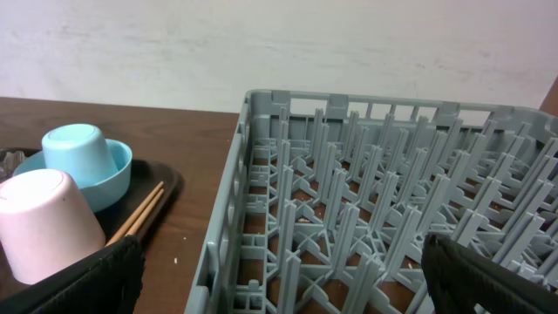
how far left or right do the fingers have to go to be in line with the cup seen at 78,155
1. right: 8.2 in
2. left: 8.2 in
2.
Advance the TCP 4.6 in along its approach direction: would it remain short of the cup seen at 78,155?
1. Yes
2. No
1.
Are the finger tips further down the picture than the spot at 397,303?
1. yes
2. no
2.
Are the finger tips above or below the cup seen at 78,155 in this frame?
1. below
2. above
1.
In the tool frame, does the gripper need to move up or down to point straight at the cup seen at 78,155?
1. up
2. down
2.
